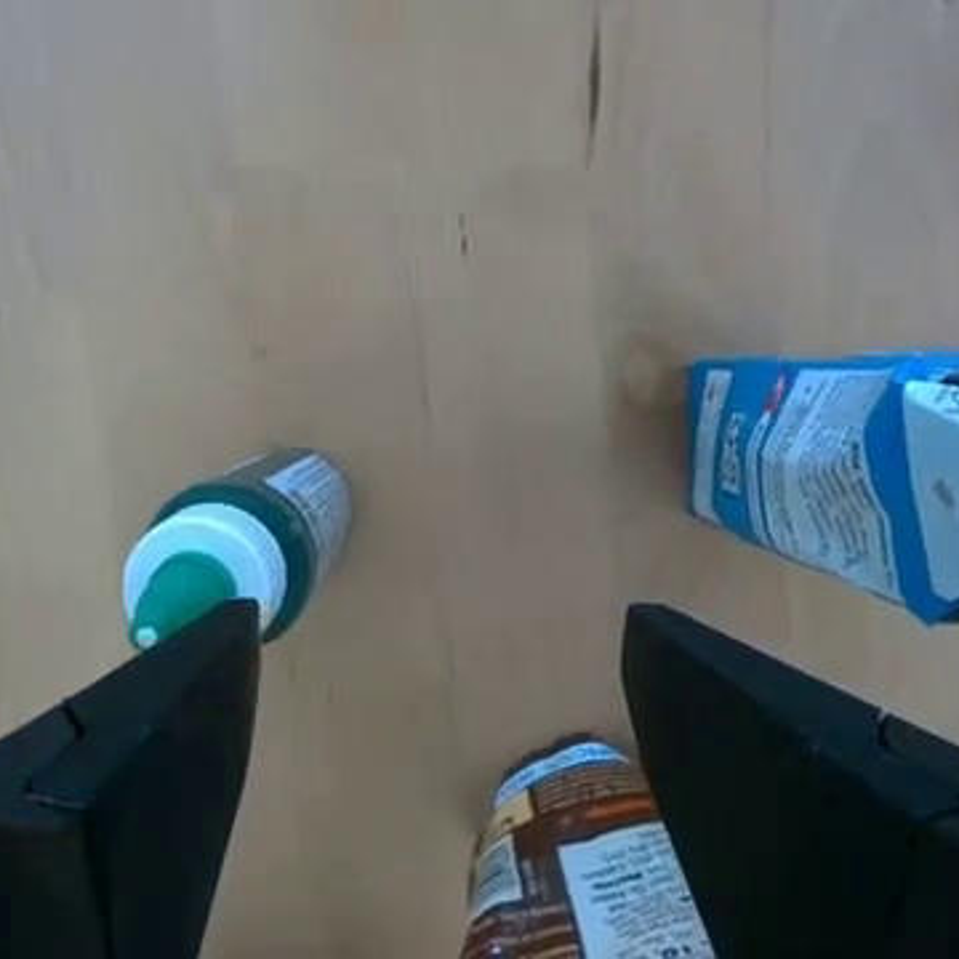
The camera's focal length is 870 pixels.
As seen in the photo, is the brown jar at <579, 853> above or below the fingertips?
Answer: Below.
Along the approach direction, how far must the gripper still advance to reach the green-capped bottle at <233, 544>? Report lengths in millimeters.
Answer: 41 millimeters.
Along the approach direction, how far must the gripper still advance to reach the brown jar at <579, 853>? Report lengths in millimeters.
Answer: 62 millimeters.
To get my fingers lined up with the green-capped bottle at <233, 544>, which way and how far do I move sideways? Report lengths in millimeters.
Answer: Left 32 millimeters.
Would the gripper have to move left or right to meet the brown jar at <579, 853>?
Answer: Right.
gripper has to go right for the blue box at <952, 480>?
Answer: Yes.
